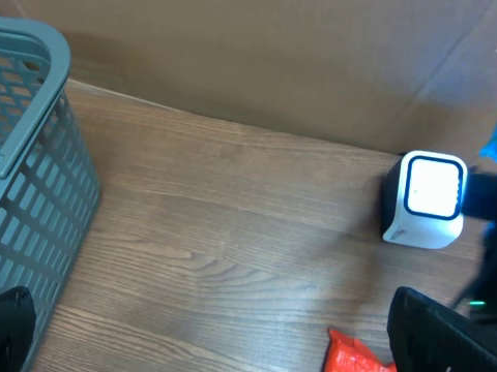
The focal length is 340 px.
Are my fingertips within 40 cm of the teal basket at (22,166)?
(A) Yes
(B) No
A

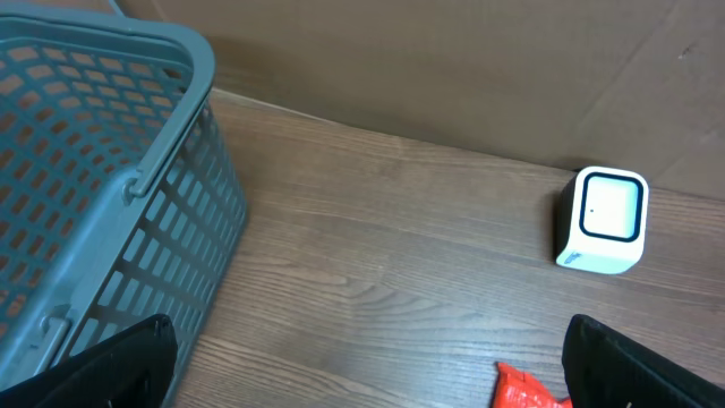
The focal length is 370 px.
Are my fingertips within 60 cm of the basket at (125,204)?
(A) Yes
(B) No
A

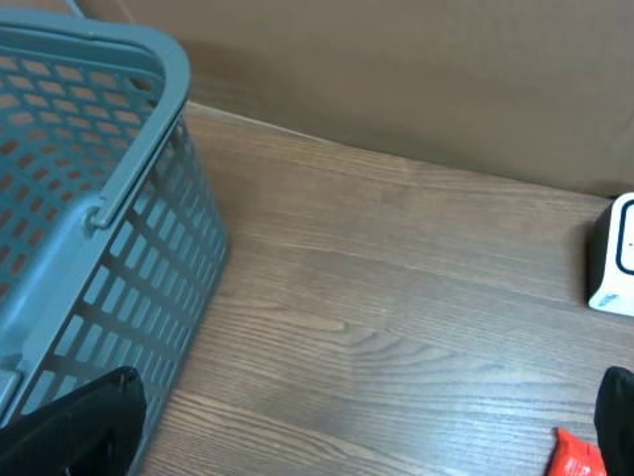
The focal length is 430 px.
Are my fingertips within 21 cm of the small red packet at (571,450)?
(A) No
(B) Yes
A

